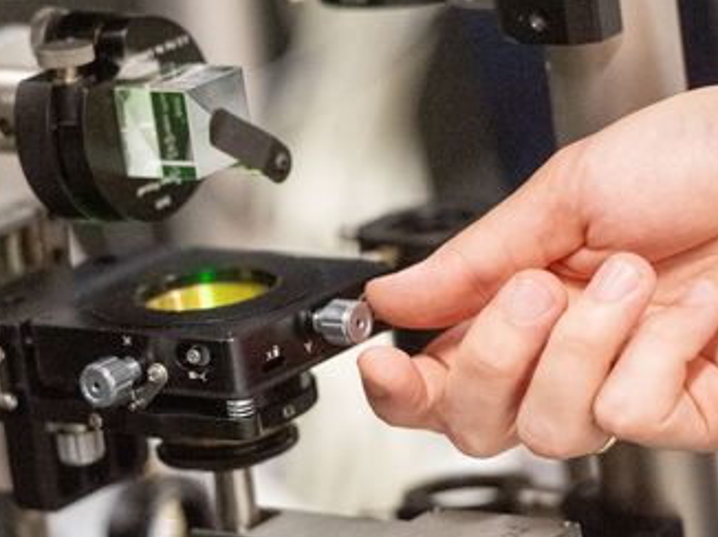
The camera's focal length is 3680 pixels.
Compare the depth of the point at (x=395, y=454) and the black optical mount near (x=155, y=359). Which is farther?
the point at (x=395, y=454)

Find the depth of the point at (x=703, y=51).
approx. 67.7 cm

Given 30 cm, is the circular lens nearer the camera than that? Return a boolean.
false

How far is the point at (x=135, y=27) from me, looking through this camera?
approx. 64.5 cm

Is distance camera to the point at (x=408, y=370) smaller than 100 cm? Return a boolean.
true

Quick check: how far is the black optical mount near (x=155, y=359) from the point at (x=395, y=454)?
approx. 19.2 cm

